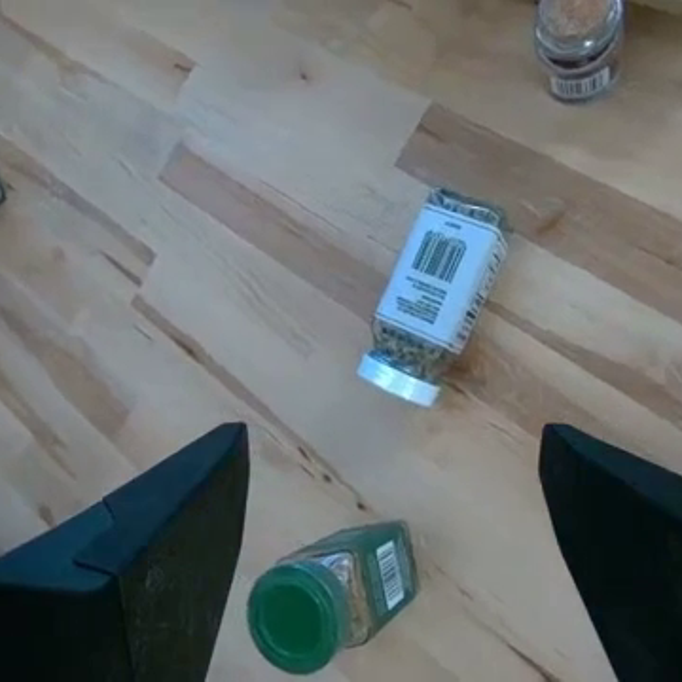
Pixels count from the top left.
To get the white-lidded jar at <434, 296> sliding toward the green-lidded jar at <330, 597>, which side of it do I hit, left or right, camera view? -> right
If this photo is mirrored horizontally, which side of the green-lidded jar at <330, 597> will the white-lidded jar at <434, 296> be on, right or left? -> left
